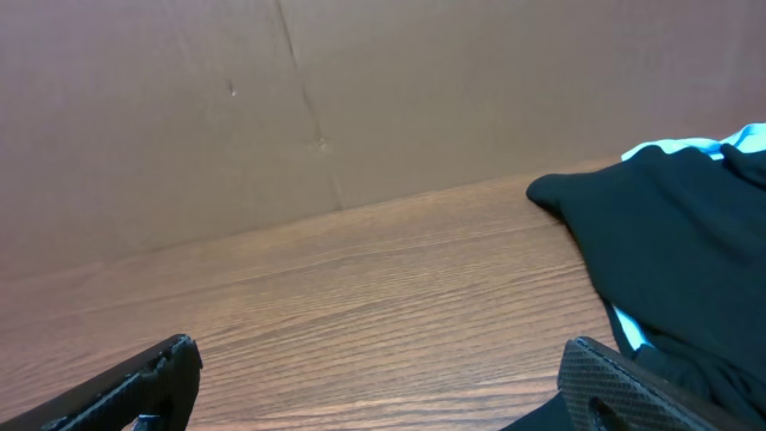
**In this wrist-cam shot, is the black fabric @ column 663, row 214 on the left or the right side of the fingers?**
right

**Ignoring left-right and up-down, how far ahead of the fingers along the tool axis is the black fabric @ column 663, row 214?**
11 inches

